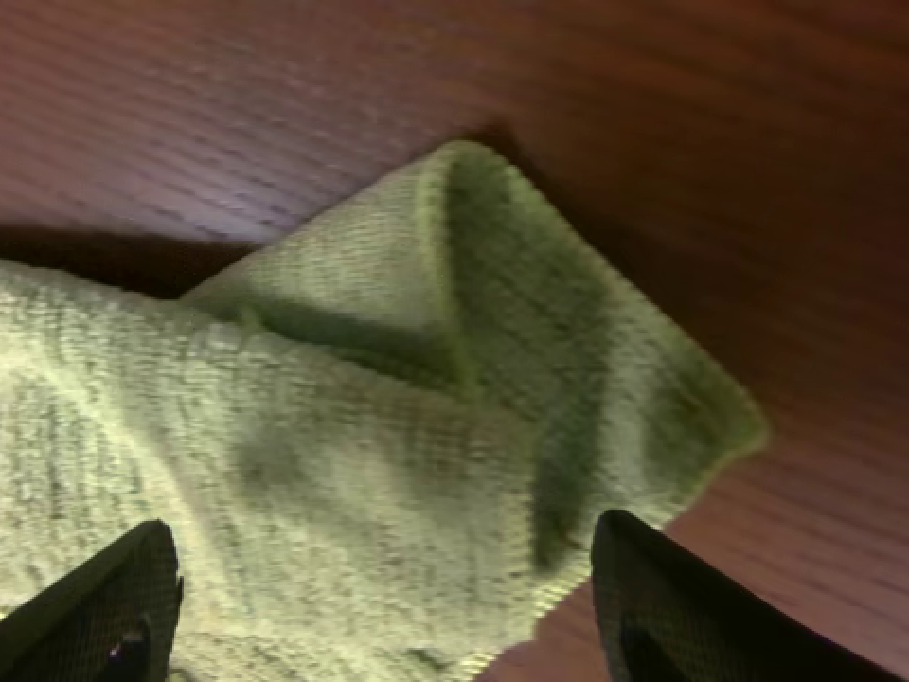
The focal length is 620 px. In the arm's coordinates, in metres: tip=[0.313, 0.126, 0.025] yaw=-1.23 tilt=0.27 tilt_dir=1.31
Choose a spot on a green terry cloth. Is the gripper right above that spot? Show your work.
Green terry cloth: at (379, 415)
Spot straight below the gripper: (394, 499)
Gap right in the image ≈ -0.003 m
Gap up in the image ≈ 0.016 m
Image right, in the arm's axes = (cos(yaw), sin(yaw)) = (cos(-1.23), sin(-1.23)) = (0.334, -0.942)
Image up, in the arm's axes = (-sin(yaw), cos(yaw)) = (0.942, 0.334)
Move = gap right * image right + gap up * image up = -0.003 * (0.334, -0.942) + 0.016 * (0.942, 0.334) = (0.014, 0.008) m
Goal = tip + move = (0.313, 0.126) + (0.014, 0.008) = (0.327, 0.134) m
Distance to move = sqrt(0.014^2 + 0.008^2) = 0.016 m
Lined up (within 0.02 m)? 0.016 < 0.02, so yes
